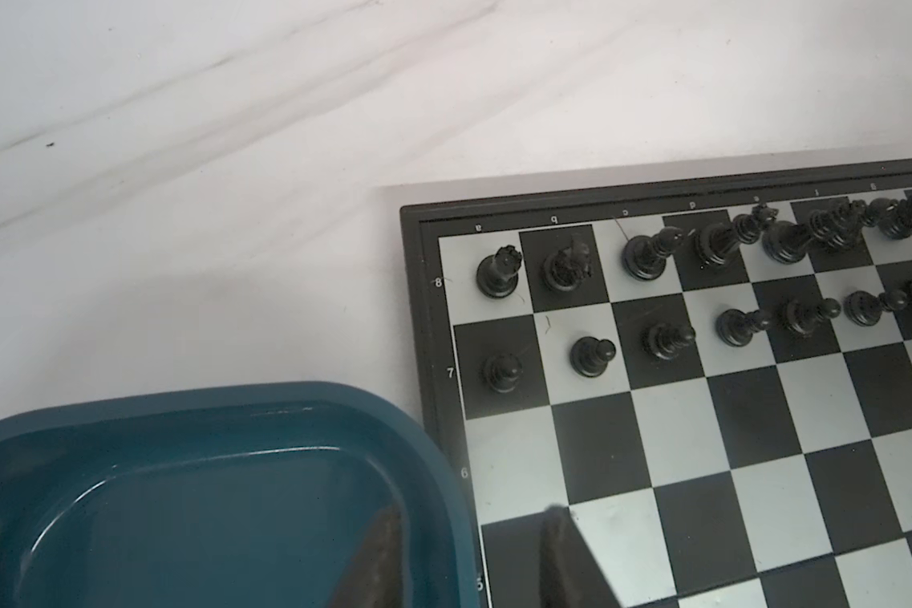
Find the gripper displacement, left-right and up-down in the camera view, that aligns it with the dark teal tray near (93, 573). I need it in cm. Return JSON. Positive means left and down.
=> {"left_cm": 13.4, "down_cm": 9.9}
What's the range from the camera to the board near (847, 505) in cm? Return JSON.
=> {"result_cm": 22.8}
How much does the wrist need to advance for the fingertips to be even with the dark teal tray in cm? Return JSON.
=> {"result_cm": 6.1}
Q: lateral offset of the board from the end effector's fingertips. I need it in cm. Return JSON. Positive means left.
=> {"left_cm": -16.0}
